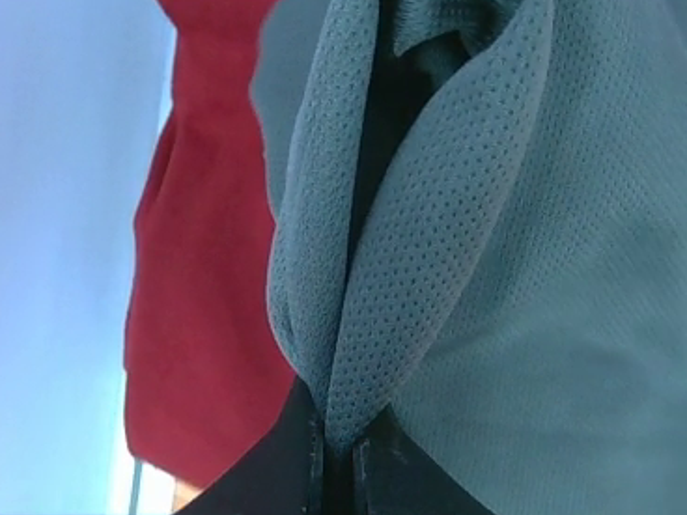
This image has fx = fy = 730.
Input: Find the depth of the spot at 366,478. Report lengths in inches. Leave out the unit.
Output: 3.5
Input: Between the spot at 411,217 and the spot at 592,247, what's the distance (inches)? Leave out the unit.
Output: 2.4
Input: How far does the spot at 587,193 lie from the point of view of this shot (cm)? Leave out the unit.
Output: 14.7
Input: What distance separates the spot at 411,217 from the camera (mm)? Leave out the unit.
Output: 109
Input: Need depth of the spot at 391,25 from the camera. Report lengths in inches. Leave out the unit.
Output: 4.8
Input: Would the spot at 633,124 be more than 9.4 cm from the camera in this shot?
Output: yes
